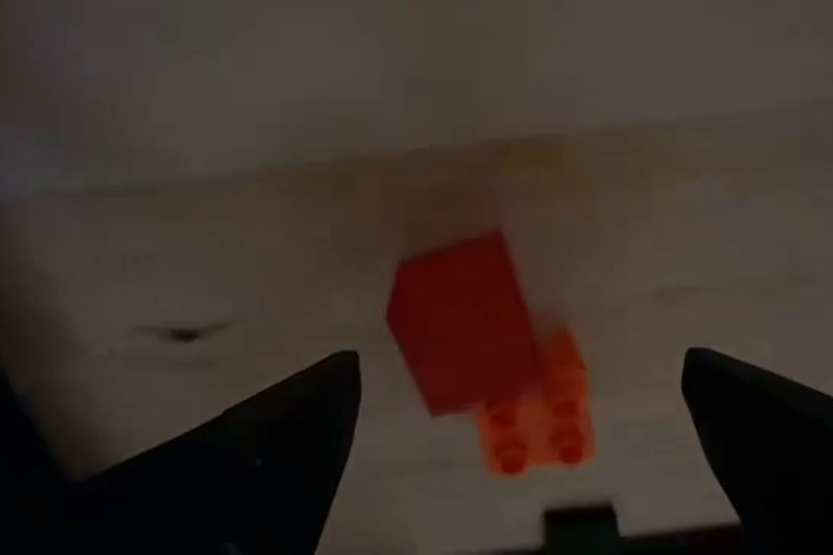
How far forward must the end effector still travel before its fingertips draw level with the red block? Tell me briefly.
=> Something like 9 millimeters.
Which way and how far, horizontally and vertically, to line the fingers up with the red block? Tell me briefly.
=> 15 millimeters left and 9 millimeters up, then it's aligned.
